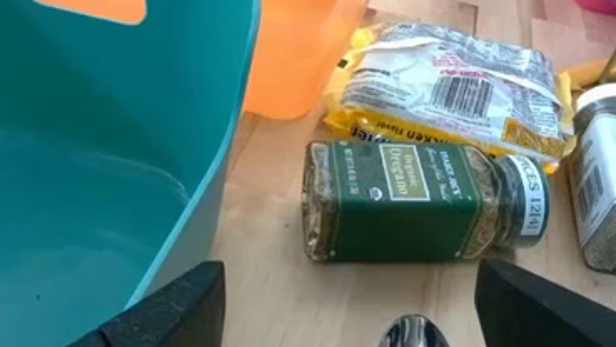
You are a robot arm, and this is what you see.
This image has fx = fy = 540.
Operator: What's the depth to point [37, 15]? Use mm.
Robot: 247 millimeters.
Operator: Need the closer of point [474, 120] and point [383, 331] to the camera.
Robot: Point [383, 331].
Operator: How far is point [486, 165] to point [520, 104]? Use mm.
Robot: 61 millimeters.
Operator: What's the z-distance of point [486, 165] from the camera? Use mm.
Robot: 247 millimeters.
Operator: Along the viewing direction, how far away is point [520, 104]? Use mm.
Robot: 287 millimeters.
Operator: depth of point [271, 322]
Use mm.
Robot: 229 millimeters.
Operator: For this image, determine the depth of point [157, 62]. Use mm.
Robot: 244 millimeters.
